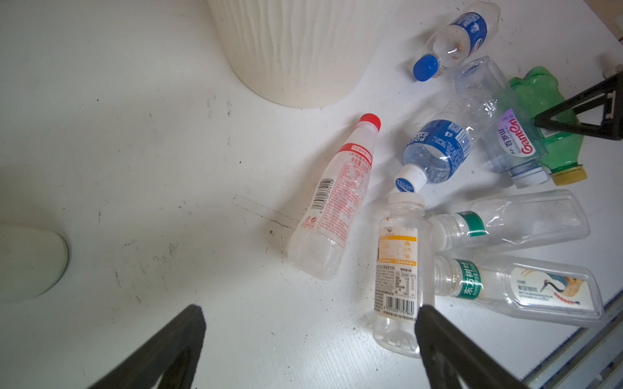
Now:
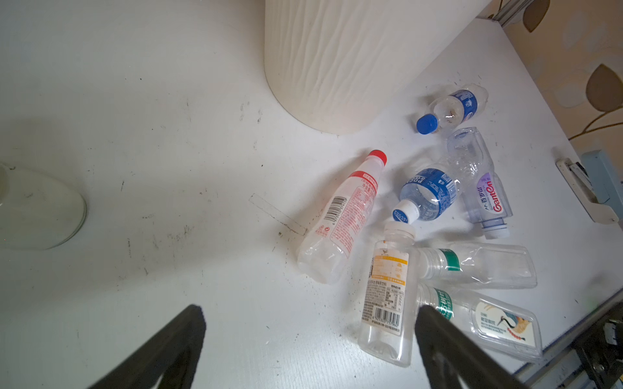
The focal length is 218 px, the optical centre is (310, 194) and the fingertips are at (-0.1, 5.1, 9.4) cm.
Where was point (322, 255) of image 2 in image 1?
[311, 250]
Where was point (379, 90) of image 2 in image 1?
[349, 40]
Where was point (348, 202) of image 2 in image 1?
[335, 184]
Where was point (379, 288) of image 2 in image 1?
[387, 273]
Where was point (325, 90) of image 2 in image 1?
[287, 58]
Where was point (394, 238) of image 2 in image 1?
[400, 212]
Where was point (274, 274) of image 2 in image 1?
[271, 277]
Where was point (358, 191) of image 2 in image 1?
[346, 168]
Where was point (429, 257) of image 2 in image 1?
[445, 226]
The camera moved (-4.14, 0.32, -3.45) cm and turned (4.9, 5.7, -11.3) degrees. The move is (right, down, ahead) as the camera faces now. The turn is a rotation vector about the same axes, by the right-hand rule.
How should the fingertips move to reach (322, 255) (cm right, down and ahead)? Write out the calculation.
Same point in image 1: (311, 250)
Lens distortion: small
Corrected for the turn = (311, 250) rotated by (-4.9, -5.7, 11.3) degrees = (276, 268)
Shift in x = 276 - 322 = -46 px
Pixels from centre = 276 - 310 = -34 px
Depth = (focal length · move right - pixels from centre · move ahead) / shift = (218 · (-4.14) - (-34) · (-3.45)) / (-46) = (-902.52 - 117.3) / (-46) = -1019.82 / (-46) = 22.2 cm
Right of the camera ≈ 1.2 cm
Down from the camera ≈ 5.8 cm
From the fingertips = (right, down, depth) - fingertips = (1.2, 5.8, 22.2) - (-0.1, 5.1, 9.4) = (1.3, 0.7, 12.8) cm
Would the fingertips close on that exact spot? no
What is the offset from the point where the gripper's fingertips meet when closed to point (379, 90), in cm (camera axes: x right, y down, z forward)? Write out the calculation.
Same point in image 1: (349, 40)
Lens distortion: small
Corrected for the turn = (349, 40) rotated by (-4.9, -5.7, 11.3) degrees = (351, 76)
Shift in x = 351 - 379 = -28 px
Pixels from centre = 351 - 310 = 41 px
Depth = (focal length · move right - pixels from centre · move ahead) / shift = (218 · (-4.14) - 41 · (-3.45)) / (-28) = (-902.52 - (-141.45)) / (-28) = -761.07 / (-28) = 27.2 cm
Right of the camera ≈ 8.6 cm
Down from the camera ≈ -12.2 cm
From the fingertips = (right, down, depth) - fingertips = (8.6, -12.2, 27.2) - (-0.1, 5.1, 9.4) = (8.7, -17.3, 17.8) cm
Would the fingertips close on that exact spot? no
